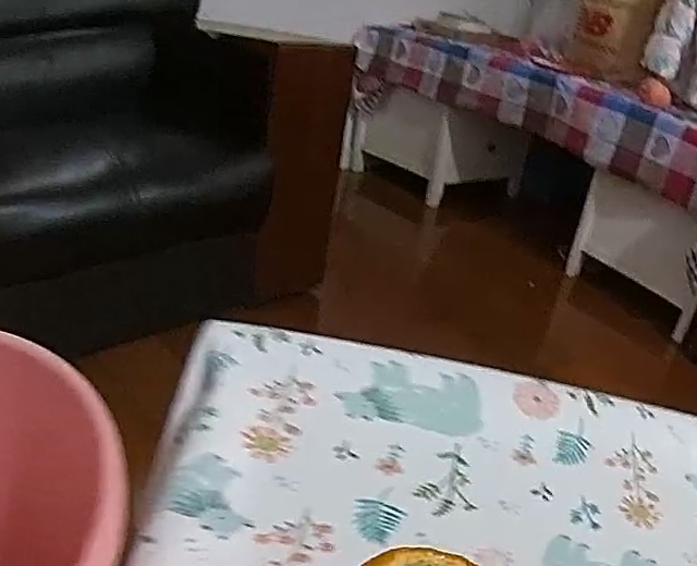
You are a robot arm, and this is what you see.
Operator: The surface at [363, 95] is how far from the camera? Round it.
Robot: About 86 inches
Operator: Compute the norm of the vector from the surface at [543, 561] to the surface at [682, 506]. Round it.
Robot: About 4 inches
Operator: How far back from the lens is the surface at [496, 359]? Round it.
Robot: About 52 inches
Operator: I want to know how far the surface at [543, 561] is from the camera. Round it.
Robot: About 9 inches
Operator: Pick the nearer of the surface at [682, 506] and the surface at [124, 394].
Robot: The surface at [682, 506]
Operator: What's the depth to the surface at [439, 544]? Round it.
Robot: About 9 inches
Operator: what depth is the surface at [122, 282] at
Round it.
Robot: About 43 inches
